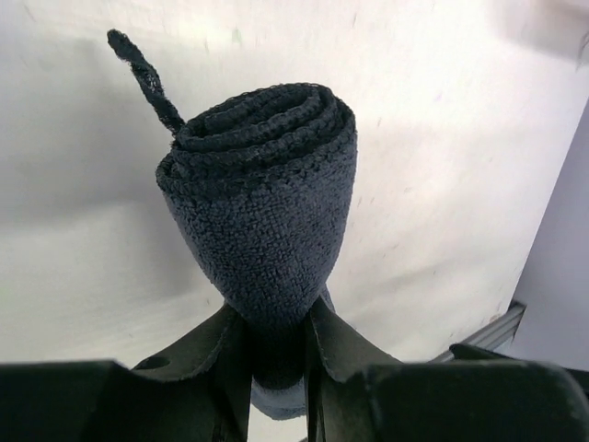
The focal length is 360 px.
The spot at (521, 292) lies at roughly 28.1 in from the camera.
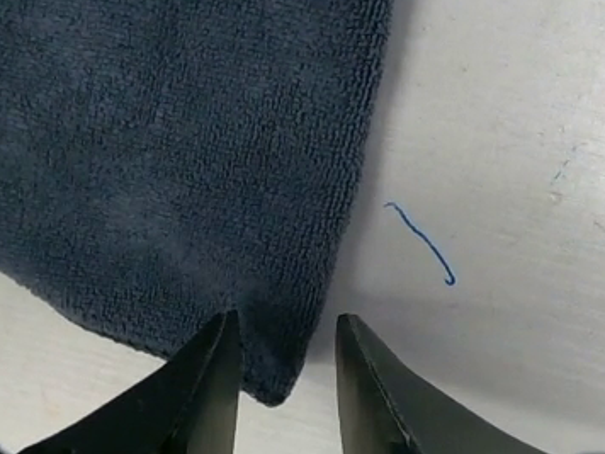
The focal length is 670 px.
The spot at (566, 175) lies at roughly 5.2 in from the camera.
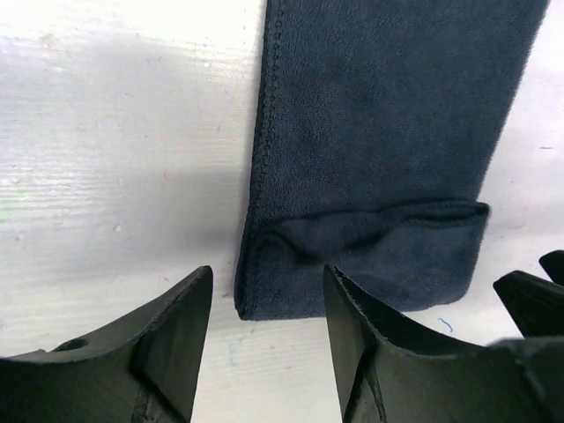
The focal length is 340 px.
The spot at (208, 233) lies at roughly 6.7 in from the camera.
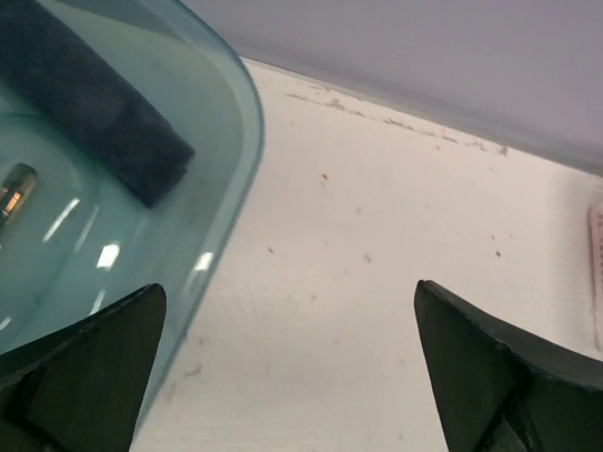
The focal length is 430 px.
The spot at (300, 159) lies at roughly 15.6 in from the camera.
